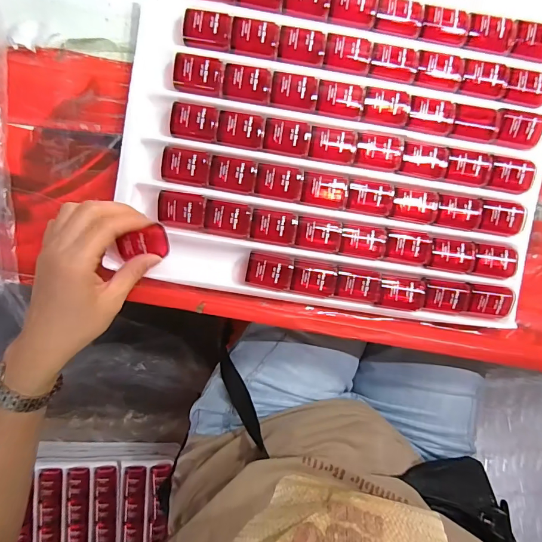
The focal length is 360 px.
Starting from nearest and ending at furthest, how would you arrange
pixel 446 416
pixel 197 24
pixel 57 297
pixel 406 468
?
1. pixel 57 297
2. pixel 197 24
3. pixel 406 468
4. pixel 446 416

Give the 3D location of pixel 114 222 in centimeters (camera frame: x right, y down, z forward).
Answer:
(-12.0, -3.7, 27.6)

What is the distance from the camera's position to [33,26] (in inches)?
13.02

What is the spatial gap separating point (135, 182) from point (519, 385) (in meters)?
0.646

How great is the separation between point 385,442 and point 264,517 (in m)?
0.147

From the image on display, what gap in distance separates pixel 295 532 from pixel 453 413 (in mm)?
259

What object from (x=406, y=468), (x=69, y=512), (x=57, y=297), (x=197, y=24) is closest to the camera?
(x=57, y=297)

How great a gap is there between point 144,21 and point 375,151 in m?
0.239

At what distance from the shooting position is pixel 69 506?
592 mm

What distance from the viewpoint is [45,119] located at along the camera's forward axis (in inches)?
13.47

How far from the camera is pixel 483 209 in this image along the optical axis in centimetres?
34.0

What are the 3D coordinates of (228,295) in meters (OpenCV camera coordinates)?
(-0.042, 0.024, 0.356)

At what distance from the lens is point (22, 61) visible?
0.331 metres

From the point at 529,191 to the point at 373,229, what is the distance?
0.156m

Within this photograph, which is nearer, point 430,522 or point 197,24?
point 430,522

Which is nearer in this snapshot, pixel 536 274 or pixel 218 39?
pixel 218 39

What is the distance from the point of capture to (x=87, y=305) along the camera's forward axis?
270 millimetres

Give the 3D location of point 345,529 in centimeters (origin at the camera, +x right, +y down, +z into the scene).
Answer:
(5.3, 18.1, 25.3)

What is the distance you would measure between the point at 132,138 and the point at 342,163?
19.6 cm

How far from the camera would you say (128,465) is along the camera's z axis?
60.3 centimetres

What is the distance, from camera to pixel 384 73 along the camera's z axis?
33.4cm

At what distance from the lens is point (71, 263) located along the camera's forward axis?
25.3 centimetres
